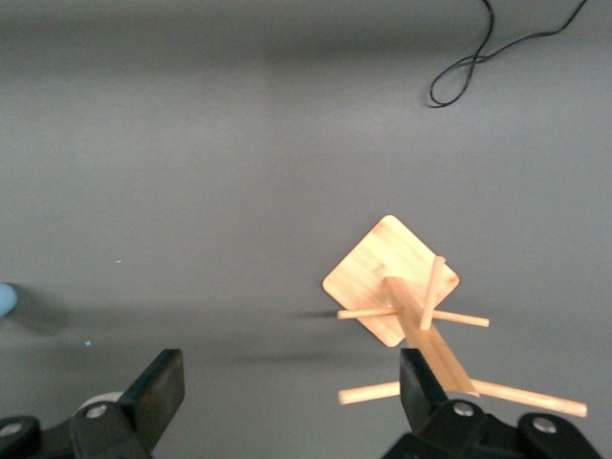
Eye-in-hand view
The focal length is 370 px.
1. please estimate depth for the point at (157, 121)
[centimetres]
59.2cm
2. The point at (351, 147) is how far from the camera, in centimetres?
58.2cm
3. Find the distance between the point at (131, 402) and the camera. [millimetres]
115mm
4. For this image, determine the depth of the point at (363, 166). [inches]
23.0in
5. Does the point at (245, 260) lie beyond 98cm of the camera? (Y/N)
N
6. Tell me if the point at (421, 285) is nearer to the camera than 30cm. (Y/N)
N
